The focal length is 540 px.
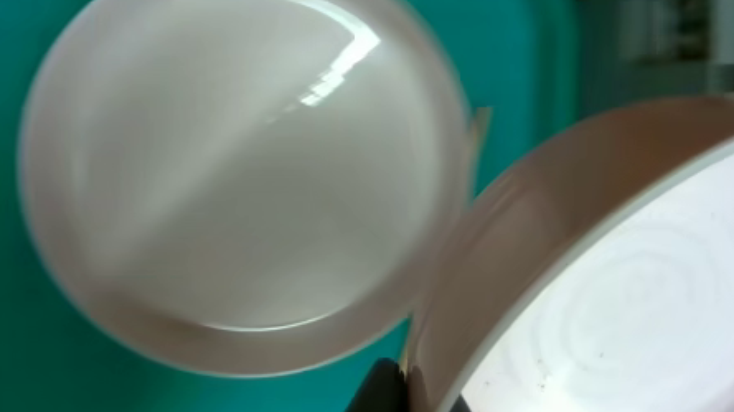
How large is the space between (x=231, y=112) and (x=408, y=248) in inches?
4.14

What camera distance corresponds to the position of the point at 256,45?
23.4 cm

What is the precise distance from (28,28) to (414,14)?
161 mm

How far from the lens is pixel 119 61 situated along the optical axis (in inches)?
8.75

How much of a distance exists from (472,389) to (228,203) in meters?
0.160

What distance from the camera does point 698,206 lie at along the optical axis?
99 mm

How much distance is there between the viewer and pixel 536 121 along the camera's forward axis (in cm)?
27.7

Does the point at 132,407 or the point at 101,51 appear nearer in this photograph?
the point at 101,51

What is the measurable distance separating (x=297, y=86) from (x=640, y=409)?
18.4 centimetres

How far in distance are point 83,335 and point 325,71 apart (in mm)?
160

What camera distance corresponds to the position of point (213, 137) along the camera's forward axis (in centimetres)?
23.8

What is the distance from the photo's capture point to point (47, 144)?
0.701 feet

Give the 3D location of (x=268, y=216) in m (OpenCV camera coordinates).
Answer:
(-0.044, 0.005, 0.249)

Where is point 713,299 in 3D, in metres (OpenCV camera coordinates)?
(0.074, 0.020, 0.109)

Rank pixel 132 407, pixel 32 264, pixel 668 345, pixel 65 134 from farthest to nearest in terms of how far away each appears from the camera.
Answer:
pixel 132 407 > pixel 32 264 > pixel 65 134 > pixel 668 345

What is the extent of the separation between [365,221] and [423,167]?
0.039 meters

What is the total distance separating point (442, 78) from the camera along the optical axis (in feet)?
0.805

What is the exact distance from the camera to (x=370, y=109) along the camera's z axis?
252mm

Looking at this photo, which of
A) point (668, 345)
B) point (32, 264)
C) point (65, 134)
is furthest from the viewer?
point (32, 264)

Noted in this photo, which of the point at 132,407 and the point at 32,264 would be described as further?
the point at 132,407

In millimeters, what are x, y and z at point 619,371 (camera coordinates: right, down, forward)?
(56, 37, 115)

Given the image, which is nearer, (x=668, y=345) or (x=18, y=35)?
(x=668, y=345)

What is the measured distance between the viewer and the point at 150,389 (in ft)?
0.852
